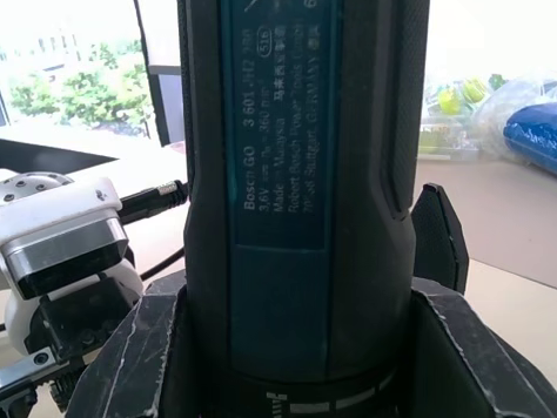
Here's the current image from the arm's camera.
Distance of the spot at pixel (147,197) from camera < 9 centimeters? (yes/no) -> No
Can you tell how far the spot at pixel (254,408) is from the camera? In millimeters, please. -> Approximately 70 millimeters.
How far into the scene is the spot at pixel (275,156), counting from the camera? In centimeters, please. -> I'd estimate 6.2 centimeters.
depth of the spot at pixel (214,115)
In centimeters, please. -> It's 6.3 centimeters away.
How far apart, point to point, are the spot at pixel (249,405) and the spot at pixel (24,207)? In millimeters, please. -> 129 millimeters or so.
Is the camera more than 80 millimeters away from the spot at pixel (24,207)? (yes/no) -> Yes
